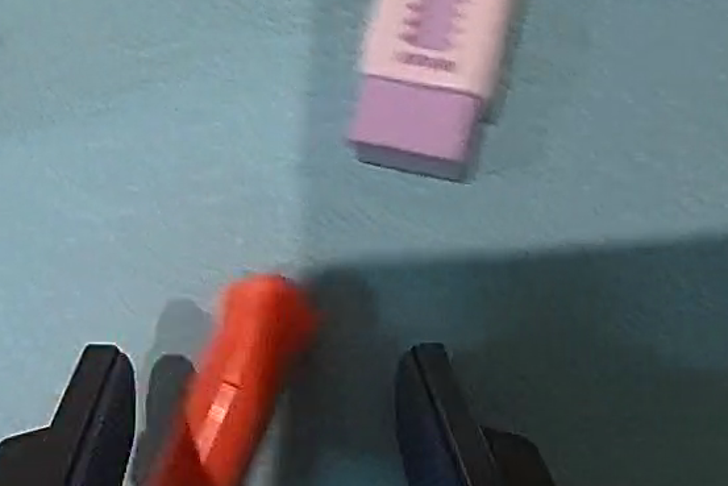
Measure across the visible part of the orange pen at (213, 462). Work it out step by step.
Actual size ≈ 1.3 cm
Endpoints: (169, 441), (244, 477)
Apparent size = sqrt((244 - 169)^2 + (477 - 441)^2) = 83 px
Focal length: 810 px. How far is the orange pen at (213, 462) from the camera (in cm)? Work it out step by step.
Distance from the camera = focal length * actual size / apparent size = 810 * 1.3 / 83 = 12.7 cm
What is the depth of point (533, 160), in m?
0.135
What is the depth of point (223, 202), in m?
0.148
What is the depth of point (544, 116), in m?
0.137
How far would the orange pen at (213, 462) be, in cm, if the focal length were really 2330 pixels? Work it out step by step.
Distance from the camera = focal length * actual size / apparent size = 2330 * 1.3 / 83 = 36.5 cm
